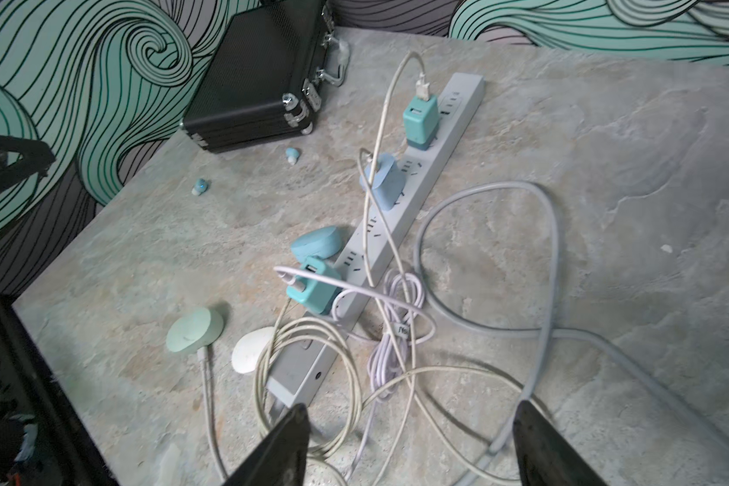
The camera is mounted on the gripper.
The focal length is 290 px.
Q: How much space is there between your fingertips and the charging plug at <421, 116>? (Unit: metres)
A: 0.300
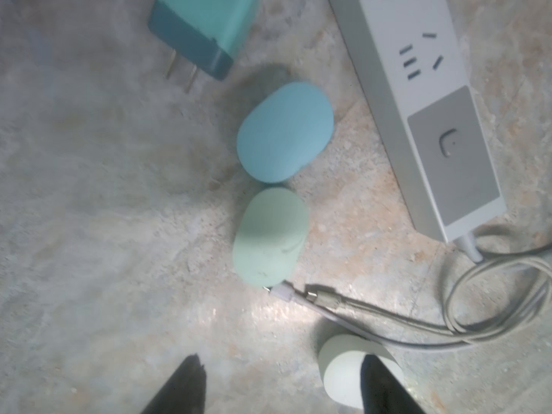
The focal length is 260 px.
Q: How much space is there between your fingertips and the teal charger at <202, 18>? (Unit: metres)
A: 0.158
